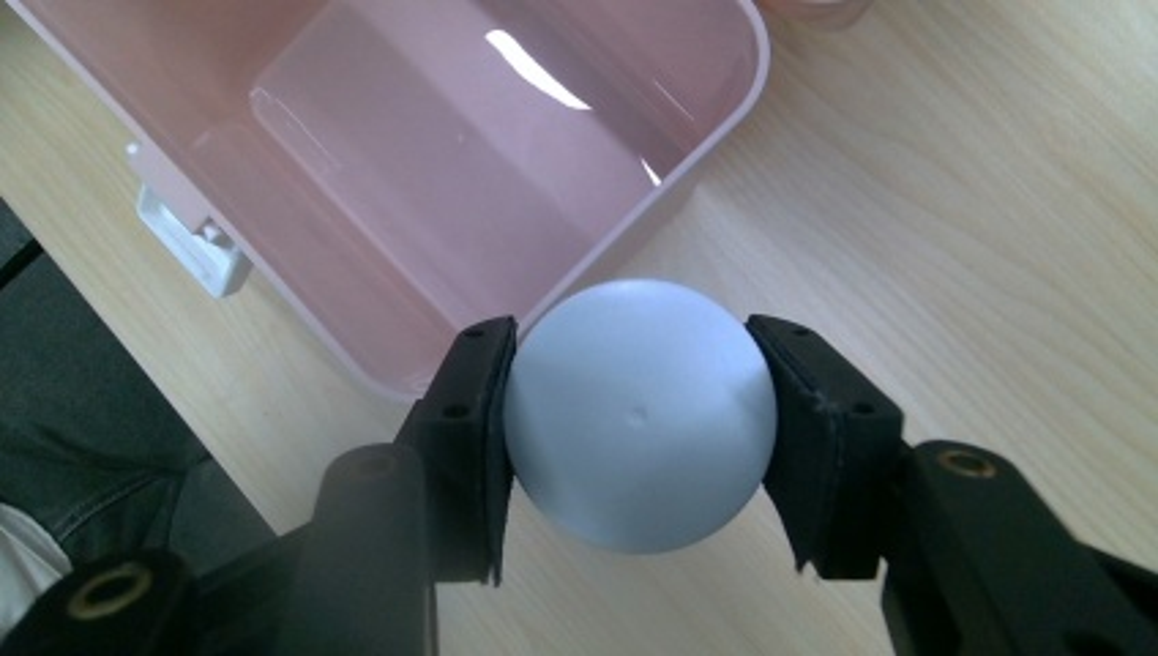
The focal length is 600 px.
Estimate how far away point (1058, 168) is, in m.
0.281
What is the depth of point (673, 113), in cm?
29.4
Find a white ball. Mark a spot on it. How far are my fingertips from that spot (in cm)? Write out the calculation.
Where the fingertips would meet: at (624, 362), depth ≈ 11.2 cm
White ball: at (640, 394), depth ≈ 8.5 cm
Ahead = object depth - fingertip depth = 8.5 - 11.2 = -2.7 cm
Right of the fingertips ≈ 0.0 cm
Down from the fingertips ≈ 0.3 cm
Straight-line distance = sqrt(ahead^2 + right^2 + down^2) = sqrt((-2.7)^2 + 0.0^2 + 0.3^2) = 2.7 cm
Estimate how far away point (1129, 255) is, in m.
0.278
